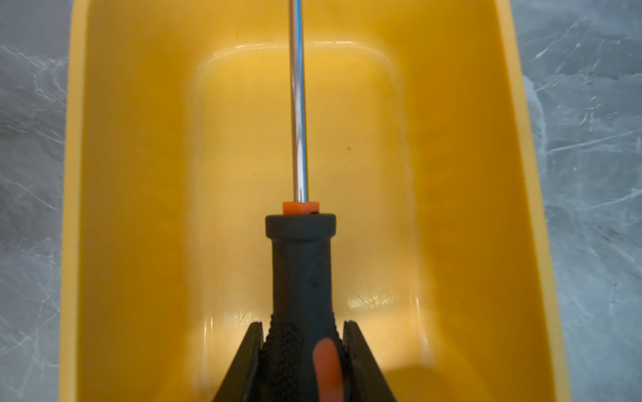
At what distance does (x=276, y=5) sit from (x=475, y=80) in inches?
4.22

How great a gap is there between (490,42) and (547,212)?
0.394ft

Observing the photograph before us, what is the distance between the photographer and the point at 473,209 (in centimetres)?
11.5

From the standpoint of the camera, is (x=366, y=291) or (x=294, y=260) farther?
(x=366, y=291)

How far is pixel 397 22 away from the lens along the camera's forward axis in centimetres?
13.4

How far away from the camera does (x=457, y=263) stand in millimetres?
127

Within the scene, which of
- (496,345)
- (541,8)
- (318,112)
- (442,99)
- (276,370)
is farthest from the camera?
(541,8)

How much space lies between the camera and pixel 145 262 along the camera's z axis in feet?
0.346

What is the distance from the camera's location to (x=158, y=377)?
10.9cm

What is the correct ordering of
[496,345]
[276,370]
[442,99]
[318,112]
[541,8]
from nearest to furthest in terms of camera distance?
[276,370], [496,345], [442,99], [318,112], [541,8]

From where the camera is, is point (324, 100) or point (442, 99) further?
point (324, 100)

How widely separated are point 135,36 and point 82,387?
0.127 metres

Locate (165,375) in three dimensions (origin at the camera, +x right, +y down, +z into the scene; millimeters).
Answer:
(-74, 78, 113)

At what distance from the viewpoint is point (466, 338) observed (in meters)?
0.122

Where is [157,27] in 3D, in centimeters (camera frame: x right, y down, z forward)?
(-7.8, -7.7, 11.1)

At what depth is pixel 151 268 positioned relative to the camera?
0.357ft

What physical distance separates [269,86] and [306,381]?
0.144 meters

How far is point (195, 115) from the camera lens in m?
0.143

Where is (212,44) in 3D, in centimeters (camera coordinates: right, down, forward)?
(-6.5, -8.8, 14.1)

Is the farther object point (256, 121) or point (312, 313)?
point (256, 121)

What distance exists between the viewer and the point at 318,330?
3.10 inches

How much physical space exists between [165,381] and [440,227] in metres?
0.157

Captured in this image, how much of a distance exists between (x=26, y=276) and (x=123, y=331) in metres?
0.106
